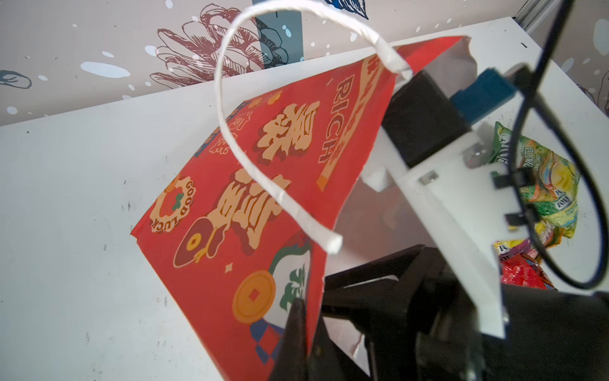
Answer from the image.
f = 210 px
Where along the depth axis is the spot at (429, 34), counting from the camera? About 508 millimetres.
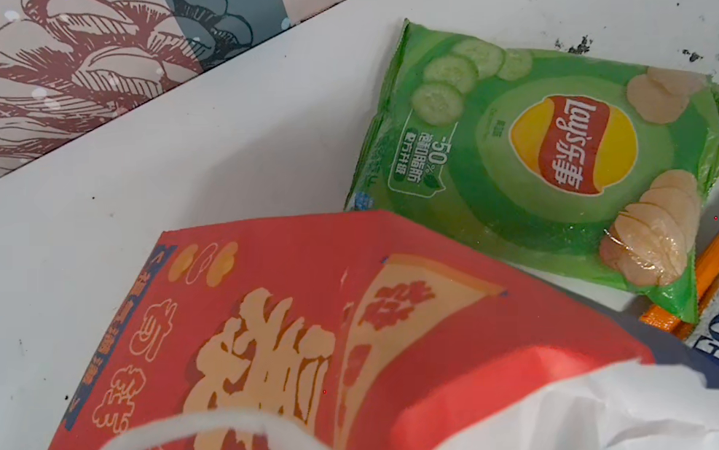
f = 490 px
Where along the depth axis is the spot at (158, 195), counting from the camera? About 393 millimetres.
